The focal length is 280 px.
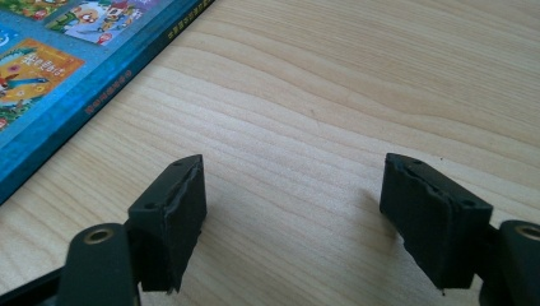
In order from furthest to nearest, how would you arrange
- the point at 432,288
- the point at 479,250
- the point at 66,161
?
1. the point at 66,161
2. the point at 432,288
3. the point at 479,250

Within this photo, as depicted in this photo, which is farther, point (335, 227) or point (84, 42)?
point (84, 42)

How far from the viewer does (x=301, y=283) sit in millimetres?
93

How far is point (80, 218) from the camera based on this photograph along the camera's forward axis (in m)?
0.103

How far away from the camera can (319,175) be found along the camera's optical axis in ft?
0.373

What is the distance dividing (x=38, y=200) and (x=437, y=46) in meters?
0.207

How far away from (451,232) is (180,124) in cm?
10.8

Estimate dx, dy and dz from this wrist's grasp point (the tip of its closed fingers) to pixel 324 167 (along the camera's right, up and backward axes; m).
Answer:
(0.014, 0.003, -0.003)

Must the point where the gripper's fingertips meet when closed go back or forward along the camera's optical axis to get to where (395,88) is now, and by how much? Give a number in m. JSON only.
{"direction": "forward", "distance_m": 0.026}

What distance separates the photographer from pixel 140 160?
116 mm

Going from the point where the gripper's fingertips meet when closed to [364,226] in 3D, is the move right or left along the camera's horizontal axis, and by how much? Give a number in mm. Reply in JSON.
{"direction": "right", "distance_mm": 27}

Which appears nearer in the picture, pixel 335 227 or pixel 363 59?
pixel 335 227

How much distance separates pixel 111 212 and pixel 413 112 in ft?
0.452

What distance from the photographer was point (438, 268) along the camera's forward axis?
0.218 feet

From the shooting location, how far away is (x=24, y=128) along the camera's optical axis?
0.116 m

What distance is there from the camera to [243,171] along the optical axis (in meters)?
0.114

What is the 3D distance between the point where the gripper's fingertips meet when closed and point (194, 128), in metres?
0.049

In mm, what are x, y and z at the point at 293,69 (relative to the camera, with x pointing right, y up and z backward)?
(13, 44, -144)

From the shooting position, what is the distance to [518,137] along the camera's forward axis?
0.125m

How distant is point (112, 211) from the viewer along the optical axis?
10.5 centimetres

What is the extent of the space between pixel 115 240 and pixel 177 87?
0.315 feet

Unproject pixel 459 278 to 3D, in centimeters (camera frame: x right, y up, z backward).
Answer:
(4.6, -3.0, -6.6)

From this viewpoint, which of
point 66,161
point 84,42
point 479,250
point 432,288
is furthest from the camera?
point 84,42

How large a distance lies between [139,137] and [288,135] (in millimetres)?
66

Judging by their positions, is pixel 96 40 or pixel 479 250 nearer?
pixel 479 250

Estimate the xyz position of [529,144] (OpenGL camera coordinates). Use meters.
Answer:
(0.116, 0.004, -0.123)

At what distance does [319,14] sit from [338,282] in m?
0.150
